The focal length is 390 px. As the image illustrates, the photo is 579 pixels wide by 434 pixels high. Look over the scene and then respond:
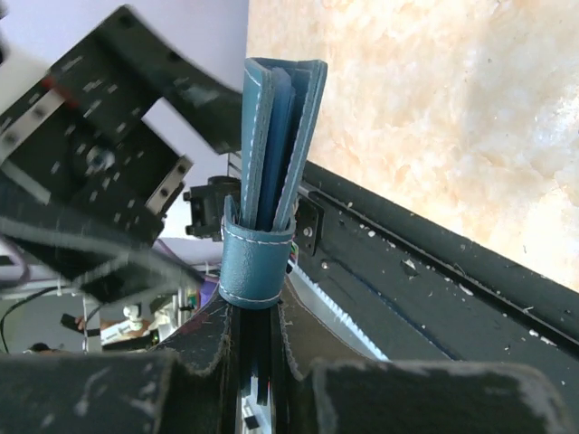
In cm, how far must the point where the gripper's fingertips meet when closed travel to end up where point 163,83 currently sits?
12.5

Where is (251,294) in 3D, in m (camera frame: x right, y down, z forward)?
(-0.010, 0.020, 0.101)

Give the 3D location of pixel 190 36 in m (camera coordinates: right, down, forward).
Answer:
(-0.186, -0.338, 0.723)

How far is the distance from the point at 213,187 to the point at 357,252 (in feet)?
0.67

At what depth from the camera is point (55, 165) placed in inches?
7.87

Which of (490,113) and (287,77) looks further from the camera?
(490,113)

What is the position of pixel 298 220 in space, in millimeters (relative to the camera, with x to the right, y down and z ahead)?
(11, 5, 560)

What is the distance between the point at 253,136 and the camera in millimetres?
92

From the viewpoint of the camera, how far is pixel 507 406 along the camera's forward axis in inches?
1.24

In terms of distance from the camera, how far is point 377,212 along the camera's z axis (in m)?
0.43

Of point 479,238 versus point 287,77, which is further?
point 479,238

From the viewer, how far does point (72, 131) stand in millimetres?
204

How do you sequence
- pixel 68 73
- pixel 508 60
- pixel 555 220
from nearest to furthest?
pixel 68 73 → pixel 555 220 → pixel 508 60

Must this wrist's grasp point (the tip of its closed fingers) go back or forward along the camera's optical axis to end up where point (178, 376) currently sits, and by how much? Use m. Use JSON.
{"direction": "back", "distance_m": 0.114}

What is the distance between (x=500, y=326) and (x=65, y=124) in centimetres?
32.2

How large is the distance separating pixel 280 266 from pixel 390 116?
32.9cm

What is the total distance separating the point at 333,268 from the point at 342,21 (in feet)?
0.97

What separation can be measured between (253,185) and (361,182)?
36.0 cm

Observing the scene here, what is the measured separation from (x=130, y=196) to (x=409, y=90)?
27.3 cm

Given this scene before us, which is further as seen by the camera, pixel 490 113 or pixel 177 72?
pixel 490 113

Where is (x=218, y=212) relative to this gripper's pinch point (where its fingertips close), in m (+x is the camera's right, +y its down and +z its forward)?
(-0.083, -0.028, 0.367)

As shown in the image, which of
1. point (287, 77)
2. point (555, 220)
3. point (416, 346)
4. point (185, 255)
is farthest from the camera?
point (185, 255)

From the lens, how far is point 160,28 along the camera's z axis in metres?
0.70

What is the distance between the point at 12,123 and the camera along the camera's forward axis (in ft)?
0.60

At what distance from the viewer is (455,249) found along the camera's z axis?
0.34m

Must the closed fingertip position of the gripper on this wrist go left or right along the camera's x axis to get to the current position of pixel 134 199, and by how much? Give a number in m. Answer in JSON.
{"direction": "left", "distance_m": 0.077}

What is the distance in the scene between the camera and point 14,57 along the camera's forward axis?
19.7cm
